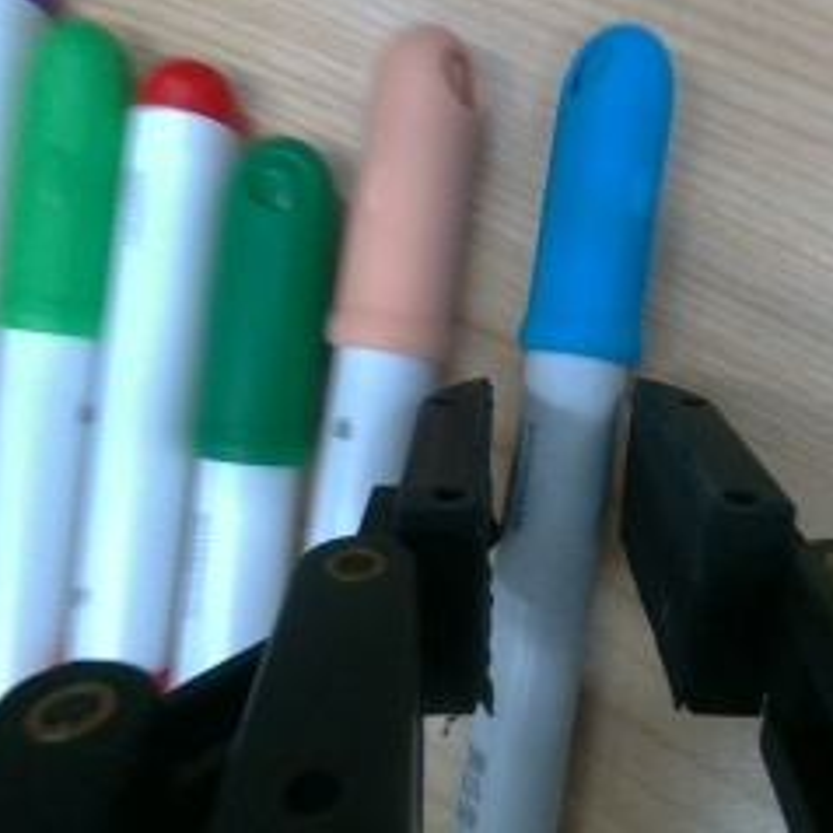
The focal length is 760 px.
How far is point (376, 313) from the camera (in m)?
0.105
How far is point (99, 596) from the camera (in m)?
0.108
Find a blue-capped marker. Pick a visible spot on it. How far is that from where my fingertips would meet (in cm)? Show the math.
Where the fingertips would meet: at (545, 456), depth ≈ 11.2 cm
Blue-capped marker: at (582, 323), depth ≈ 8.8 cm
Ahead = object depth - fingertip depth = 8.8 - 11.2 = -2.4 cm
Right of the fingertips ≈ 0.2 cm
Down from the fingertips ≈ -1.7 cm
Straight-line distance = √(ahead² + right² + down²) = √((-2.4)² + 0.2² + (-1.7)²) = 2.9 cm
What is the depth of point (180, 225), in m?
0.110
